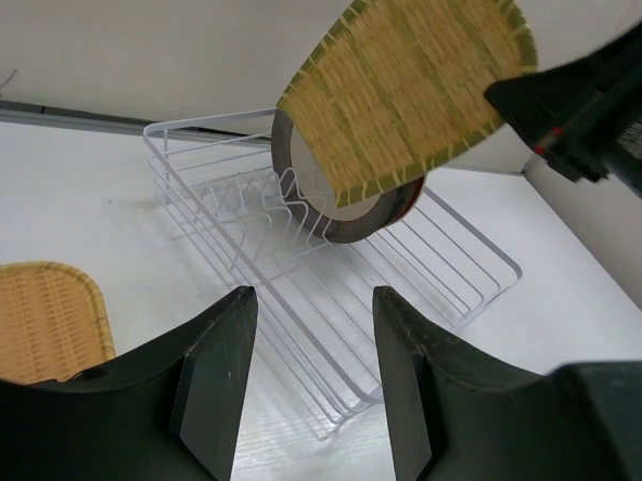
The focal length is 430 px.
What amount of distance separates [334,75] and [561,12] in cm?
61.1

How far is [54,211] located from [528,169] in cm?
100.2

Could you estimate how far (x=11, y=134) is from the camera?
58.0cm

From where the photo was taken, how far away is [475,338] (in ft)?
1.91

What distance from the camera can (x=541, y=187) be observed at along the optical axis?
39.57 inches

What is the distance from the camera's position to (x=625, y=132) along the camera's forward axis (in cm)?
23.9

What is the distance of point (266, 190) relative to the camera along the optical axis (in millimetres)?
670

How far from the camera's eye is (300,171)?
1.966ft

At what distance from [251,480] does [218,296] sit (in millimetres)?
205

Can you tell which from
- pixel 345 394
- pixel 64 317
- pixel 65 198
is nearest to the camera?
pixel 64 317

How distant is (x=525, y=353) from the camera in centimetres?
59.0

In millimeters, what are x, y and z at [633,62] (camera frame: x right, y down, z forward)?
(179, -102, 238)

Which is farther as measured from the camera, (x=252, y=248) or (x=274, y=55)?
(x=274, y=55)

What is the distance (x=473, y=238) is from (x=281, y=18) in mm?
480

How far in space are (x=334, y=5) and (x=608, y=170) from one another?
0.52m

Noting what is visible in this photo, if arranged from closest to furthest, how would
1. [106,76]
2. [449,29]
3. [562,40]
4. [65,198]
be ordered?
1. [449,29]
2. [65,198]
3. [106,76]
4. [562,40]

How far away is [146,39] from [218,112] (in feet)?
0.50

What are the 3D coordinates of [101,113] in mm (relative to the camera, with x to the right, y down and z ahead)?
(-342, -198, 665)

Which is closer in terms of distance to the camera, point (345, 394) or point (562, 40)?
point (345, 394)

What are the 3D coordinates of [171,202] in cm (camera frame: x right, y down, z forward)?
(-20.5, -5.3, 58.8)

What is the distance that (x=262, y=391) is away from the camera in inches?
17.29

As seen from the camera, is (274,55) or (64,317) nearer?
(64,317)

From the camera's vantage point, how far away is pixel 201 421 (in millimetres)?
87
